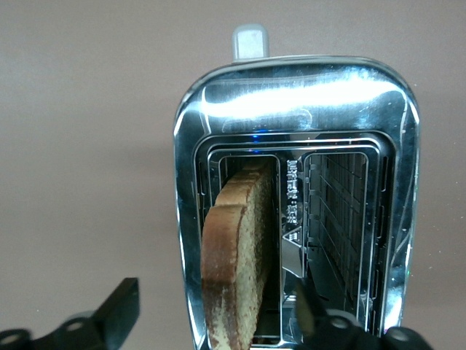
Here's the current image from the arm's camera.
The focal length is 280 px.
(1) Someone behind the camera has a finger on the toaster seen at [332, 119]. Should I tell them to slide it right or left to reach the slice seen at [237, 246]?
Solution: left
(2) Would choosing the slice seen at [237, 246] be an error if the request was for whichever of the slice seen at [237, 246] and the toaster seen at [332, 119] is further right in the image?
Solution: yes
